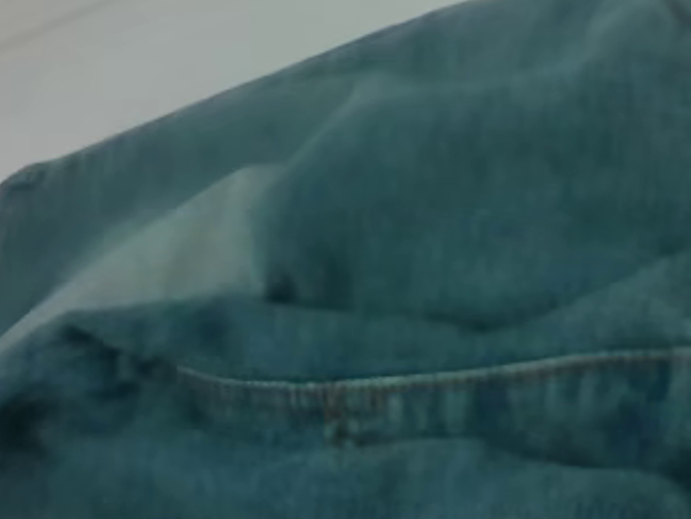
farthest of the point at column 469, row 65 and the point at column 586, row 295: The point at column 469, row 65.
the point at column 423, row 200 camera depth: 351 millimetres.
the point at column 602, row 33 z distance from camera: 322 millimetres.
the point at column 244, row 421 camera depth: 373 millimetres.
